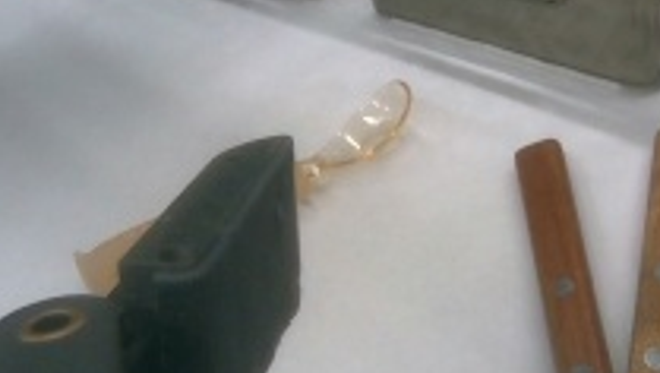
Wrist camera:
Which is nearer in depth, point [462, 86] or point [222, 86]?
point [462, 86]

How far into the scene is point [570, 232], counting from the camera, in mm?
192

what is the distance from camera to point [361, 64] minus the distance to point [213, 200]
Report lengths in mm.
222

